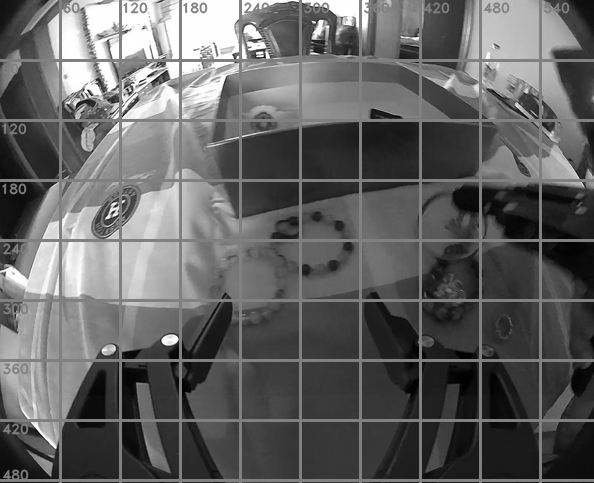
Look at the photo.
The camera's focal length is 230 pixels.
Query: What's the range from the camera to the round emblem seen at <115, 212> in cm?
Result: 20.9
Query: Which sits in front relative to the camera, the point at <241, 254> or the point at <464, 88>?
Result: point at <241, 254>
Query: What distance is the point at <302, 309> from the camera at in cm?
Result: 14.3
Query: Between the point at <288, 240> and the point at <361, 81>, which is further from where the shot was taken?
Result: point at <361, 81>
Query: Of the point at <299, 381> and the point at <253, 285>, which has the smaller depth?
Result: point at <299, 381>
